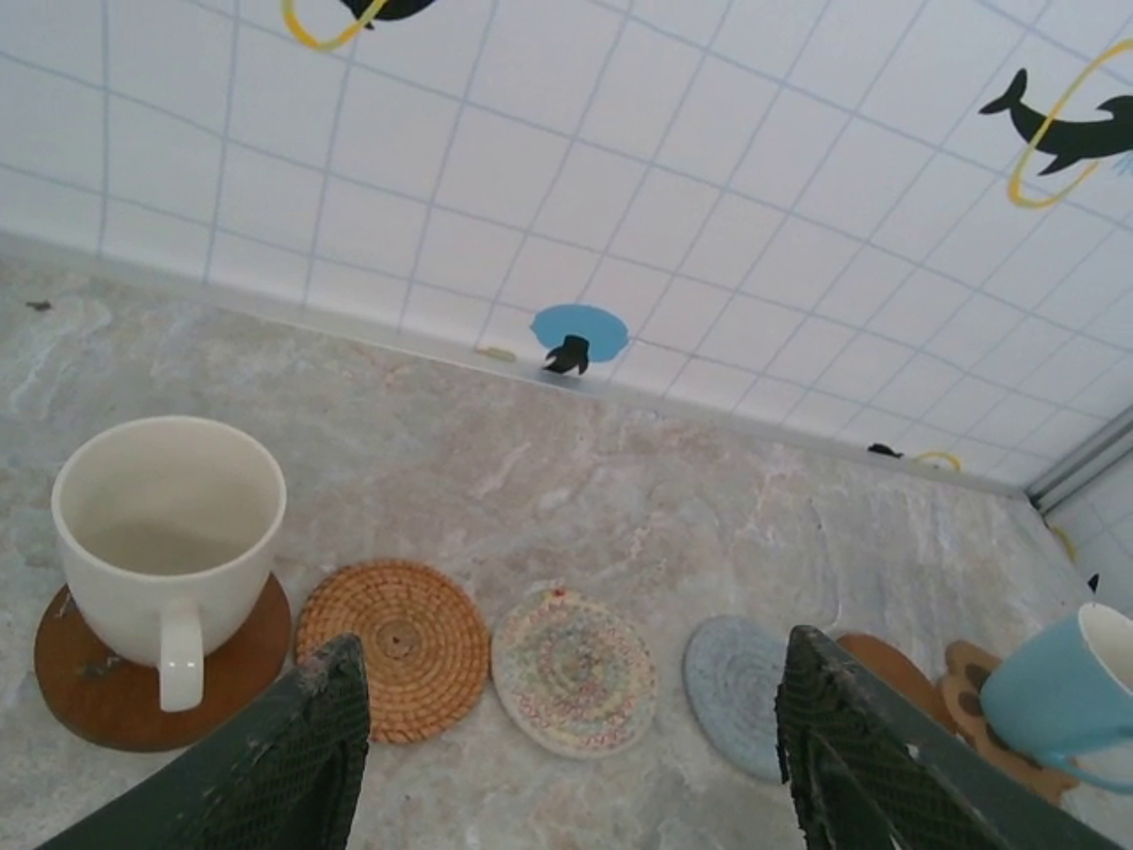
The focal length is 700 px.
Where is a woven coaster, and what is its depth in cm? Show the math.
Pixel: (418, 627)
Edge pixels: (331, 575), (466, 713)
Size in pixels = sqrt((466 - 331)^2 + (713 - 575)^2) = 193 px
True size: about 10.8 cm
Distance = focal length * true size / size in pixels = 700 * 10.8 / 193 = 39.2 cm
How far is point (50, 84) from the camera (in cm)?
44.1
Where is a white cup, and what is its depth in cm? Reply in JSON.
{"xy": [170, 503], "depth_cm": 31.7}
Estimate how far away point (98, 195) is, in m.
0.495
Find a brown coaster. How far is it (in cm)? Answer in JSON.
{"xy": [100, 695], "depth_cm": 30.5}
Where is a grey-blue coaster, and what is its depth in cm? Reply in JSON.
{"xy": [733, 663], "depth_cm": 46.1}
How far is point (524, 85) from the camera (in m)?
0.471
